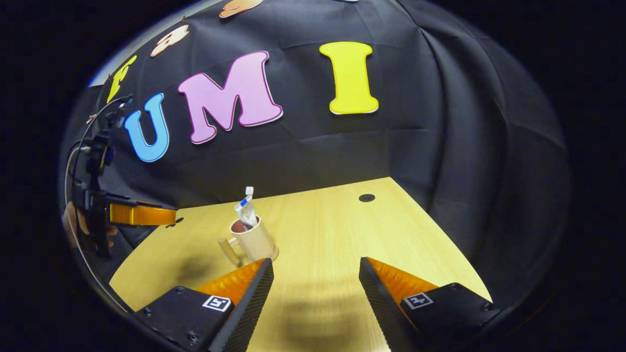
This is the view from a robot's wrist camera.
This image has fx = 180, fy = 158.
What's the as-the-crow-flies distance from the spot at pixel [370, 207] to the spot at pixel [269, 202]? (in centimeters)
~36.4 centimeters
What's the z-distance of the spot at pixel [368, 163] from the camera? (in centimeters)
About 60.0 centimeters from the camera.
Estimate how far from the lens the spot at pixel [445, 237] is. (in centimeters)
Estimated at 27.4 centimeters.
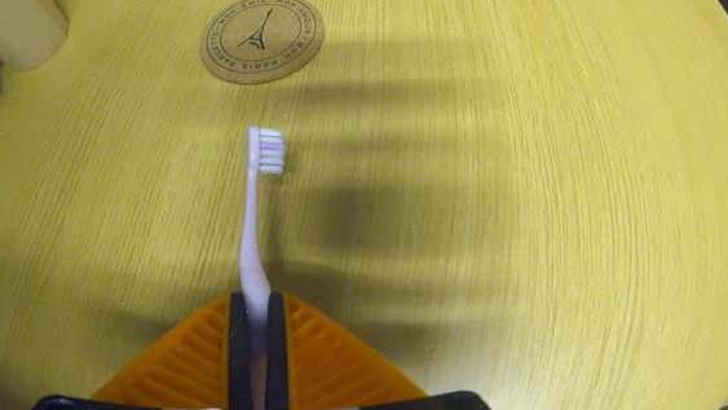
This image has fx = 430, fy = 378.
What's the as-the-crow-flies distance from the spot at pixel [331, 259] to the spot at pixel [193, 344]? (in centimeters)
~11.2 centimeters
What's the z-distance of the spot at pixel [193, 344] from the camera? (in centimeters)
About 11.2 centimeters from the camera.
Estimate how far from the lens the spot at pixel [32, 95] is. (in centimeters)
Estimated at 25.5 centimeters.
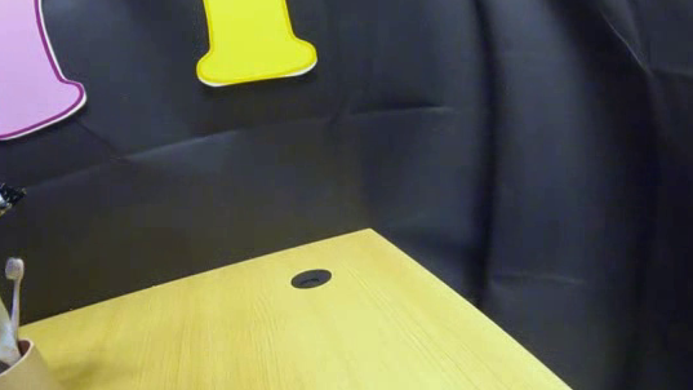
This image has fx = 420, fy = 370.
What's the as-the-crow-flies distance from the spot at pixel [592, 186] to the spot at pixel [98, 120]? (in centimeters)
~67.6 centimeters
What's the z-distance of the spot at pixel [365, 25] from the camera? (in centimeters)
About 56.4 centimeters from the camera.
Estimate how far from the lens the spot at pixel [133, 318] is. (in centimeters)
Estimated at 46.2 centimeters.
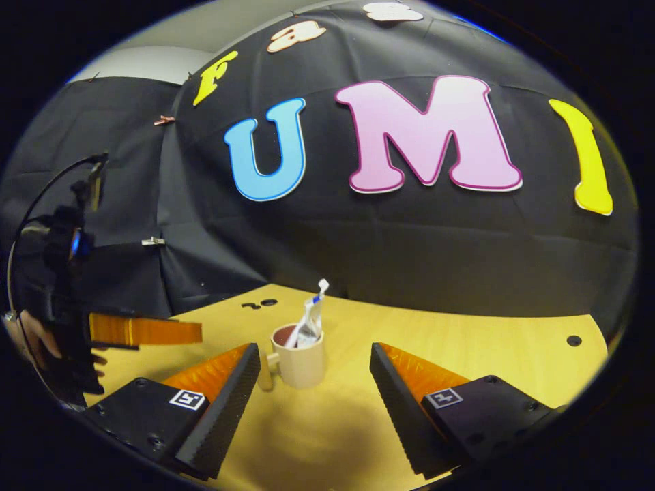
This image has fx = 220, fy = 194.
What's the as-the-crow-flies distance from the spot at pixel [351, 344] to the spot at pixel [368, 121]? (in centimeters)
~52.3 centimeters
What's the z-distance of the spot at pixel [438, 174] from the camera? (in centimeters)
About 37.4 centimeters from the camera.
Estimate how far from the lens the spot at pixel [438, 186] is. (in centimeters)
Estimated at 38.3 centimeters.
